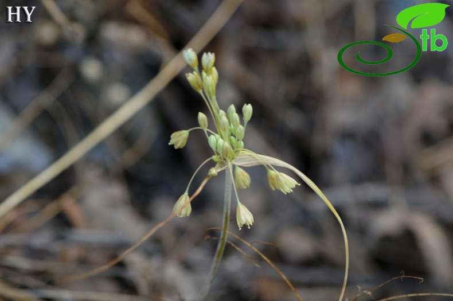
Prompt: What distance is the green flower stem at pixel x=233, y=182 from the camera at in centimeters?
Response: 15.3 centimeters

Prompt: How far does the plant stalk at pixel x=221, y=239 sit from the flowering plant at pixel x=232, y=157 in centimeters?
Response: 2.0 centimeters

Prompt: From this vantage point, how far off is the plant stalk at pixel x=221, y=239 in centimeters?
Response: 15.4 centimeters

